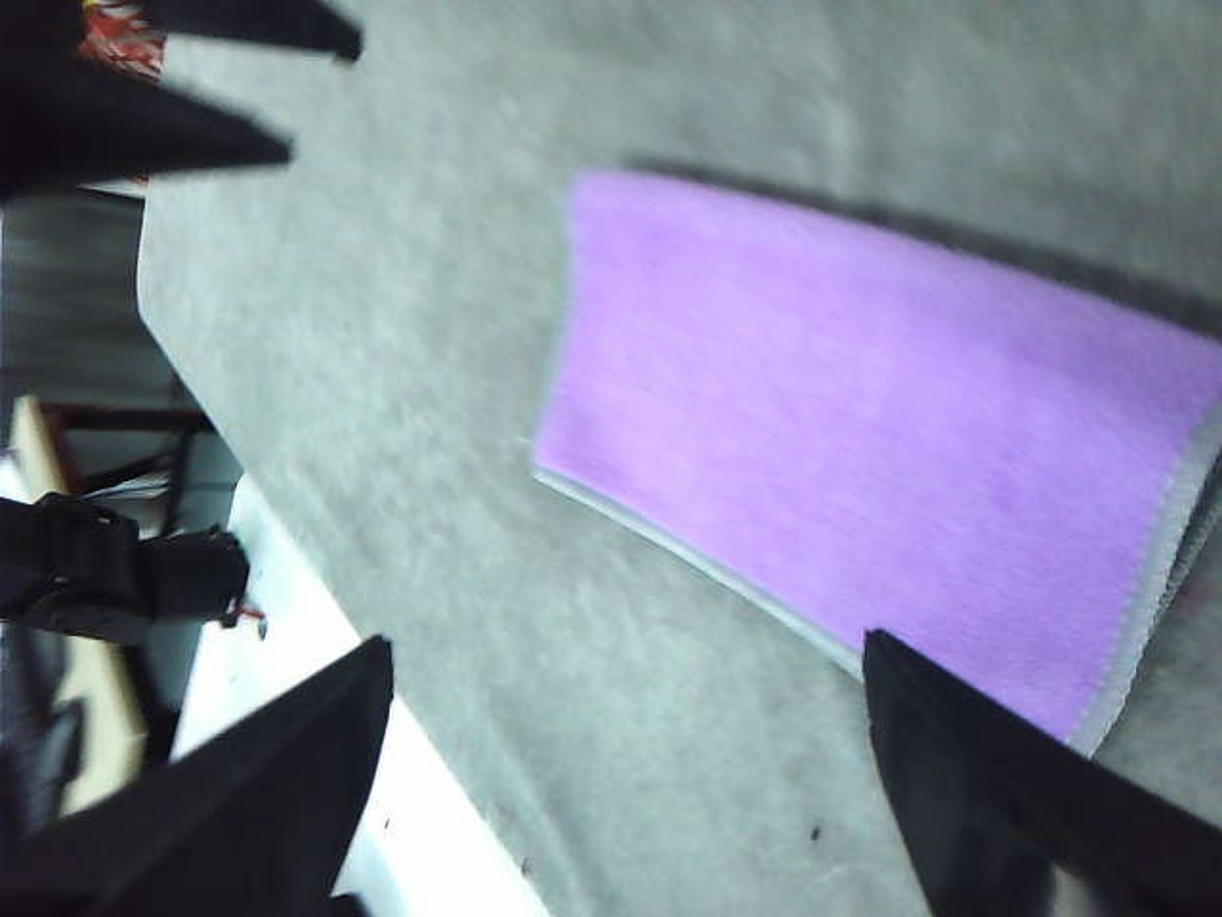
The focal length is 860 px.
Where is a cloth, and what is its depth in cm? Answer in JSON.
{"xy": [940, 447], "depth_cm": 23.7}
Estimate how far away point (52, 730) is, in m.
1.054
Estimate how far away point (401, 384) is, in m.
0.469
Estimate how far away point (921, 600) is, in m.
0.243
